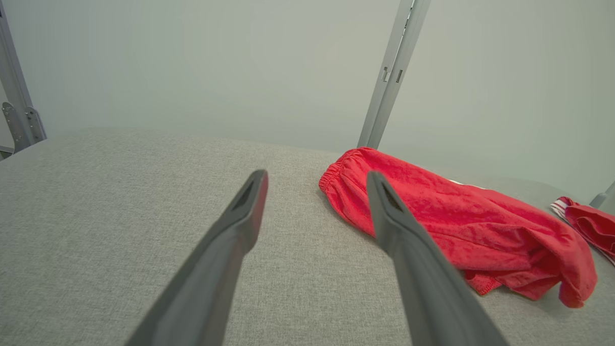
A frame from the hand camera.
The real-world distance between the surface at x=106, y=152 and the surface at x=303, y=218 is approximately 299 millimeters.
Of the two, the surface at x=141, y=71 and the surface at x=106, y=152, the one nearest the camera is the surface at x=106, y=152.
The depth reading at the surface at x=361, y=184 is 295 millimeters.
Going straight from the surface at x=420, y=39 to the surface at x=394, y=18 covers 95 millimeters.
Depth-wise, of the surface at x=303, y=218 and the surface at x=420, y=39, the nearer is the surface at x=303, y=218.
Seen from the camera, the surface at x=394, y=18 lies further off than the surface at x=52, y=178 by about 323 millimeters.
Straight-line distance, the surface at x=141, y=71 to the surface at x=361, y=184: 681 millimeters.
